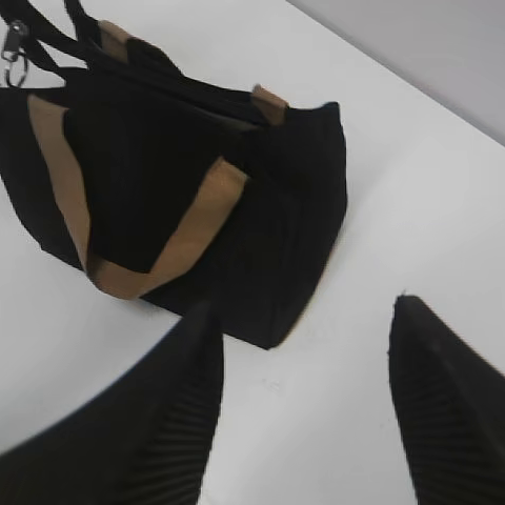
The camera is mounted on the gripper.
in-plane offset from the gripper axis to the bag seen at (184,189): left 7.9 centimeters, down 4.3 centimeters
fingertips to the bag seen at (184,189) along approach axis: 22.7 centimeters
